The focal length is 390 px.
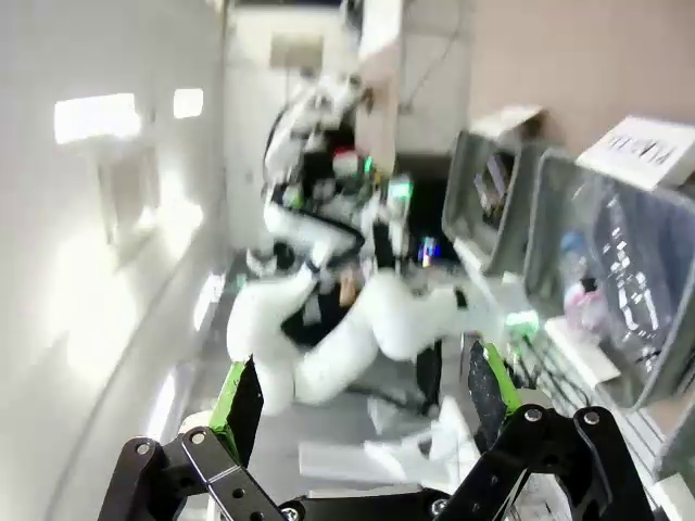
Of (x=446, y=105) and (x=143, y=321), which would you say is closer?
(x=446, y=105)

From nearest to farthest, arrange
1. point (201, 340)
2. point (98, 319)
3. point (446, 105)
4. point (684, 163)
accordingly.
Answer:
point (684, 163) → point (446, 105) → point (98, 319) → point (201, 340)

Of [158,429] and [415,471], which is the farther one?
[158,429]

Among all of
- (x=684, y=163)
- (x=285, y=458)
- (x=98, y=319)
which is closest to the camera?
(x=684, y=163)

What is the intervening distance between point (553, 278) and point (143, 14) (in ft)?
11.399

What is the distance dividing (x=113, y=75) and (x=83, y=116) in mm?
495

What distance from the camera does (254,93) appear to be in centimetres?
430.5

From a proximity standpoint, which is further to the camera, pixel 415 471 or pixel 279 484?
pixel 279 484

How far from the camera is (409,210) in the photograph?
1.861 m

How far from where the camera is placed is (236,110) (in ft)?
14.389

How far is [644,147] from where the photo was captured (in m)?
0.295

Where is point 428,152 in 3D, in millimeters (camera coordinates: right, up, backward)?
(346, 530, -1743)

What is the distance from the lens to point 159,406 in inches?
114.09

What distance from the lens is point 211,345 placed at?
3.978 meters

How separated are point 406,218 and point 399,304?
114.5 cm

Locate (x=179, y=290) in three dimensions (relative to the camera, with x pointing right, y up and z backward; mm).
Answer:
(-1692, -223, -3590)

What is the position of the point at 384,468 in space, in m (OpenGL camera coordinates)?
(0.084, -0.535, -0.955)

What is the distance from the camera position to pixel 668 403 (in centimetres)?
32.7

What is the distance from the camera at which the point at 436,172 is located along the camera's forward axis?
1.782 metres

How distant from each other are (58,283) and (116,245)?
28.68 inches

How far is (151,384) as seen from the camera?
2827 mm

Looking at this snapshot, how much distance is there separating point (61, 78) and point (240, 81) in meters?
2.868

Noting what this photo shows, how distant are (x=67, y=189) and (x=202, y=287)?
2.436 metres
